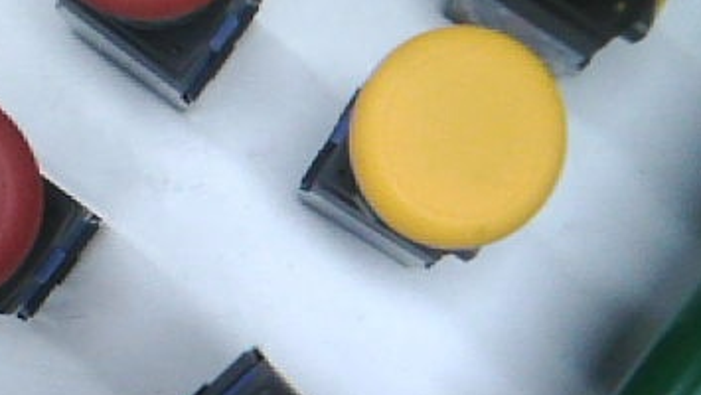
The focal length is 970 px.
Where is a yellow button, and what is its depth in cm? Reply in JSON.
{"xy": [457, 123], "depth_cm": 16.7}
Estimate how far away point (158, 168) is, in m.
0.237
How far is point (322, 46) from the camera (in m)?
0.240
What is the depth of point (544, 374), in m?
0.248
